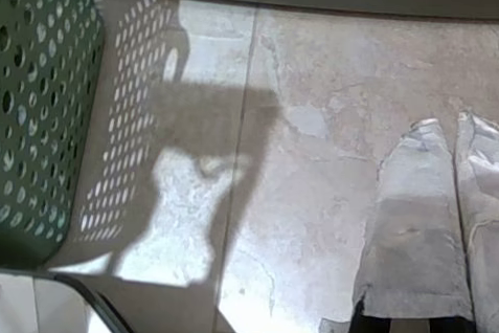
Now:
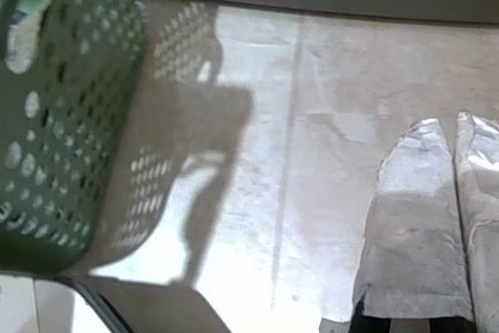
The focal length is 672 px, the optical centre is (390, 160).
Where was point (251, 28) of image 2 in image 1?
[205, 21]
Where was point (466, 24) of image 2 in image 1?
[422, 19]
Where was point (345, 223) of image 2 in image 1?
[294, 216]
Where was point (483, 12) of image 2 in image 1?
[438, 6]
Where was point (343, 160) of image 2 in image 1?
[296, 154]
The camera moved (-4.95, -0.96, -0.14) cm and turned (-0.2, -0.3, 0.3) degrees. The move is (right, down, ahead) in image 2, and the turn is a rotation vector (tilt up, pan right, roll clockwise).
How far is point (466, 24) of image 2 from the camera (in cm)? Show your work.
In image 1: (422, 19)
Lens distortion: small
With the camera's turn undone = (422, 19) rotated by (0.2, 0.3, -0.3) degrees = (425, 16)
Parallax in x = 425 - 466 = -41 px
Pixels from centre = 425 - 390 = 35 px
Depth = (focal length * move right - pixels from centre * move ahead) / parallax = (672 * (-4.95) - 35 * (-0.14)) / (-41) = (-3326.4 - (-4.9)) / (-41) = -3321.5 / (-41) = 81.0 cm
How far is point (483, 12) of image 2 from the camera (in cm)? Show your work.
In image 1: (438, 6)
Lens distortion: small
With the camera's turn undone = (438, 6) rotated by (0.2, 0.3, -0.3) degrees = (441, 3)
Parallax in x = 441 - 483 = -42 px
Pixels from centre = 441 - 390 = 51 px
Depth = (focal length * move right - pixels from centre * move ahead) / parallax = (672 * (-4.95) - 51 * (-0.14)) / (-42) = (-3326.4 - (-7.14)) / (-42) = -3319.26 / (-42) = 79.0 cm
